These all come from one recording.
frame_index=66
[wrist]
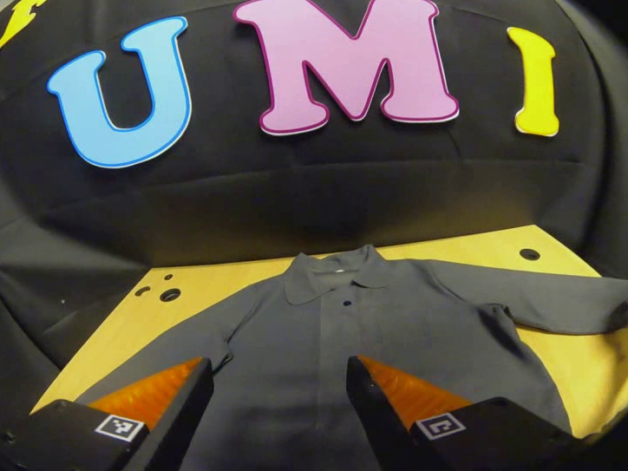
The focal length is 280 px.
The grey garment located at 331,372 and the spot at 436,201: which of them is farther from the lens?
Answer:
the spot at 436,201
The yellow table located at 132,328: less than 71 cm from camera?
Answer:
yes
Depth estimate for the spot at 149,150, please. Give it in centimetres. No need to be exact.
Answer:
roughly 44 cm
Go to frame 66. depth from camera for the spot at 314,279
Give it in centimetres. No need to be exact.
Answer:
roughly 54 cm
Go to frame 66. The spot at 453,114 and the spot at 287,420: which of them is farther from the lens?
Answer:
the spot at 453,114
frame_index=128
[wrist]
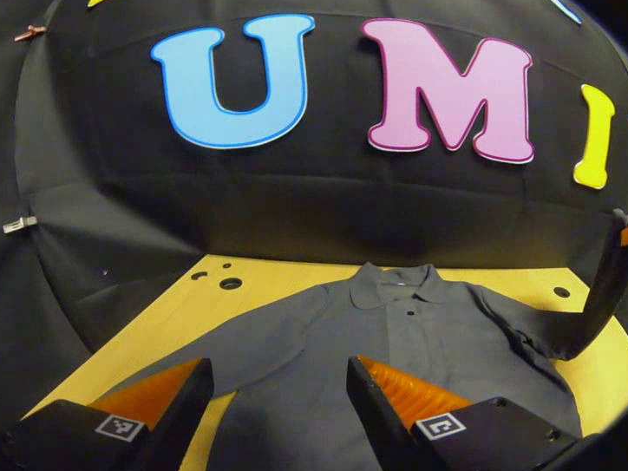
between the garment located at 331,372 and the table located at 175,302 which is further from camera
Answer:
the table
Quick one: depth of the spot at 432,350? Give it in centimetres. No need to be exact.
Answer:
roughly 36 cm
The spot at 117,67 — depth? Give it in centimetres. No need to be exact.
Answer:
roughly 40 cm
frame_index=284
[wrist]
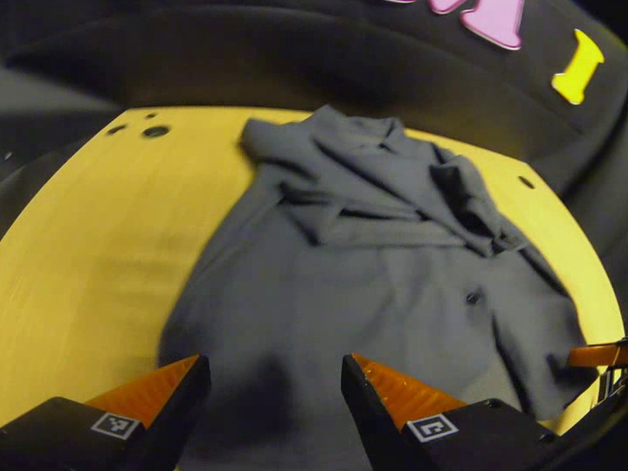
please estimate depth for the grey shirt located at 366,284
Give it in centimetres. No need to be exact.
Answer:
roughly 26 cm
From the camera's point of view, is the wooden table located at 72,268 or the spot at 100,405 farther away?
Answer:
the wooden table located at 72,268
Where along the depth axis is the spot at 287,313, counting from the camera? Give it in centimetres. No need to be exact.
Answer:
roughly 22 cm
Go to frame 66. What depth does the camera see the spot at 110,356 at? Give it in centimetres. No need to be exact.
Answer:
roughly 37 cm
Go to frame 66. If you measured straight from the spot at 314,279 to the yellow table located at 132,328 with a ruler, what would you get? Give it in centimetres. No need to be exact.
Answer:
roughly 39 cm
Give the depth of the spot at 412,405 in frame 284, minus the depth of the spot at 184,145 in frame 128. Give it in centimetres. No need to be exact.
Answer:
-43 cm
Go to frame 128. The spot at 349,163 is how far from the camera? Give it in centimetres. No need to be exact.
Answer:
roughly 51 cm
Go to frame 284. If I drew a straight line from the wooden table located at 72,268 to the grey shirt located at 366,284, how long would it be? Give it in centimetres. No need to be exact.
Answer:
roughly 30 cm
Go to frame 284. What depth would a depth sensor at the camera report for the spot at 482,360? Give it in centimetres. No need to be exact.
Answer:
roughly 21 cm
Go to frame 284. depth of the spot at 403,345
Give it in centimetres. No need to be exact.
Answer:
roughly 22 cm
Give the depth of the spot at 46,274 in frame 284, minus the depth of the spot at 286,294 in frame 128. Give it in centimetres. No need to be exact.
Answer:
-38 cm
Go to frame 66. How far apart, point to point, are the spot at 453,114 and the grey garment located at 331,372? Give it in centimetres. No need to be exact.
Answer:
roughly 51 cm
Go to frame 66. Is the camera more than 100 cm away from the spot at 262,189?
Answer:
no
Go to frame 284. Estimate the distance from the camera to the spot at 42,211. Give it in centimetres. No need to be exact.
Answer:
roughly 24 cm
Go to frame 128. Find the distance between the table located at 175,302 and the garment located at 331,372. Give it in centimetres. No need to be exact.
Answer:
roughly 37 cm
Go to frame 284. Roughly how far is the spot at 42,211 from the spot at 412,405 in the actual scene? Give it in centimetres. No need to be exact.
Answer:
roughly 45 cm
